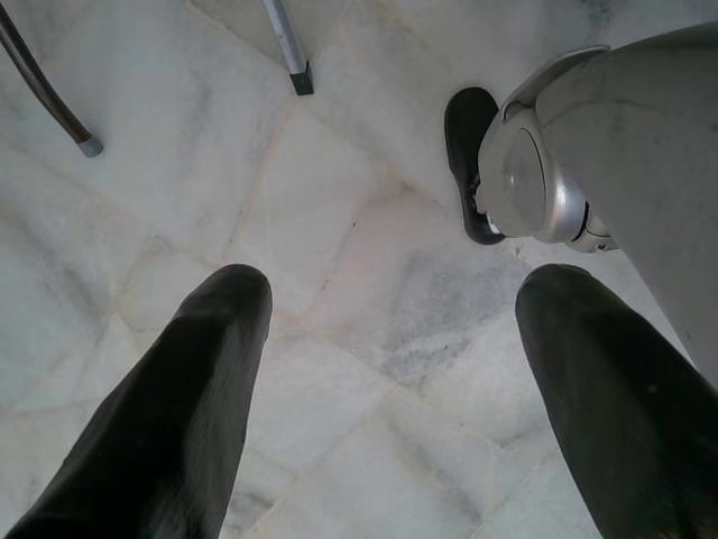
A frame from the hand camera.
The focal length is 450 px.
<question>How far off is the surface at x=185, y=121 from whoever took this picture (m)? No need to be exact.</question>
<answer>0.58 m</answer>
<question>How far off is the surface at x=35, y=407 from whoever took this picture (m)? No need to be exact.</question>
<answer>0.71 m</answer>
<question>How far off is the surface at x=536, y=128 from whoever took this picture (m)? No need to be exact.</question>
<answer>0.24 m</answer>
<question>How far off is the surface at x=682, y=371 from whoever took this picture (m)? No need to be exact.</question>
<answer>0.06 m</answer>
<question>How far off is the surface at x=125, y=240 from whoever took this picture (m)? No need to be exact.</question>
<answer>0.62 m</answer>
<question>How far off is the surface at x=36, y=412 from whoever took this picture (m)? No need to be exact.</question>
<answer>0.71 m</answer>
